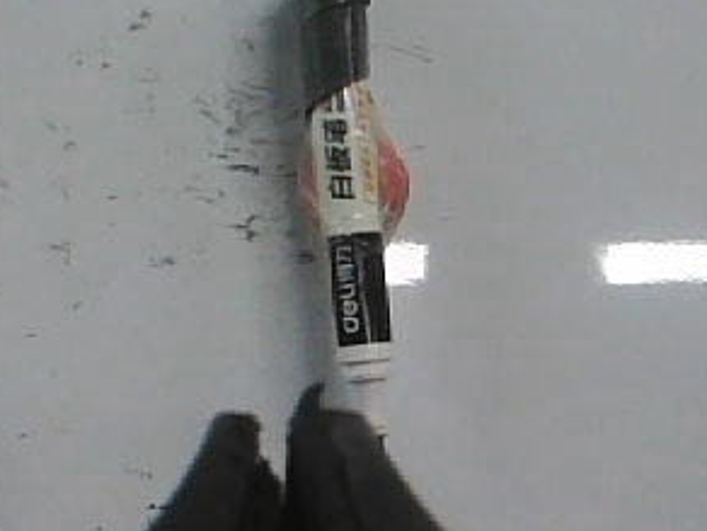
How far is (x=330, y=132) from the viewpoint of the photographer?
0.300m

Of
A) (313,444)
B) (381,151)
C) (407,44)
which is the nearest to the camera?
(313,444)

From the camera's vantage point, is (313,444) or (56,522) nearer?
(313,444)

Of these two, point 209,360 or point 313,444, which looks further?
point 209,360

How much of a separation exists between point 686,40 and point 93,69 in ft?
0.538

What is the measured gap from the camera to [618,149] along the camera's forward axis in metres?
0.330

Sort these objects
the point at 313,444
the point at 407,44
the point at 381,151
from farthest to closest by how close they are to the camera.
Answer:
the point at 407,44, the point at 381,151, the point at 313,444

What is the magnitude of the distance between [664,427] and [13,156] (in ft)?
0.626

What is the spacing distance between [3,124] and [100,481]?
100mm

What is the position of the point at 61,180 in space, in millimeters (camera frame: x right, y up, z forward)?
(-80, 23, 320)

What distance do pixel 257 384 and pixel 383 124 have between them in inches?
3.10

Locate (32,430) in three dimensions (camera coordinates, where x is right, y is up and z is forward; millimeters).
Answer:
(-86, -44, 315)

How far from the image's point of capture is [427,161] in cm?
32.7

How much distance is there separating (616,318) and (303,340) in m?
0.085

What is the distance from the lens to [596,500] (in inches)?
12.77

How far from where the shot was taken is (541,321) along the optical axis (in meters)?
0.326

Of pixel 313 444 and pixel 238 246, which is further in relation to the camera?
pixel 238 246

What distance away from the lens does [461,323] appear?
32.4 cm

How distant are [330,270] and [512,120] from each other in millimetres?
70

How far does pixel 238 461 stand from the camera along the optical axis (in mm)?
114

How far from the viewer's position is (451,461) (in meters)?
0.322

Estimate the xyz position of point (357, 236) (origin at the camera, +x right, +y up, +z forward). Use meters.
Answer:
(0.001, 0.007, 0.297)

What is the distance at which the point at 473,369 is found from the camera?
12.75 inches
